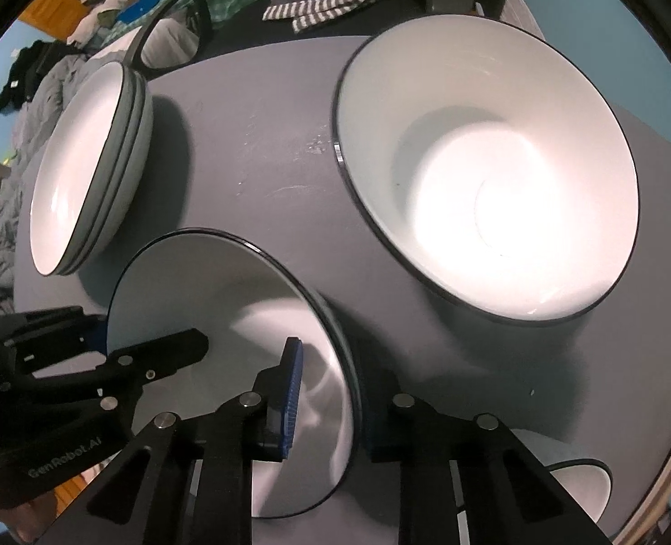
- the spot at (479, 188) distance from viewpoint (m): 0.11
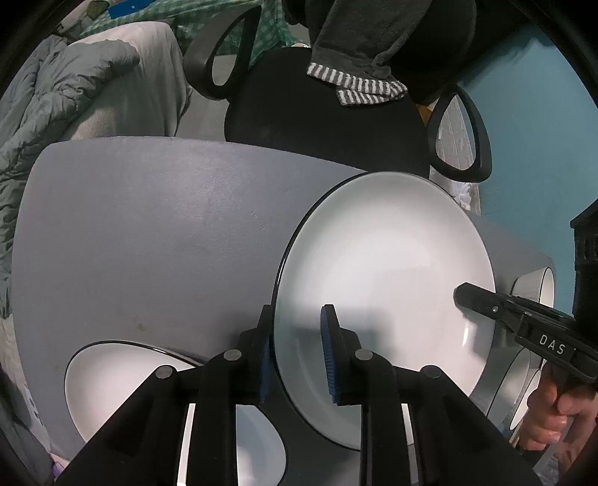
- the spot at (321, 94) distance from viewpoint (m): 0.41
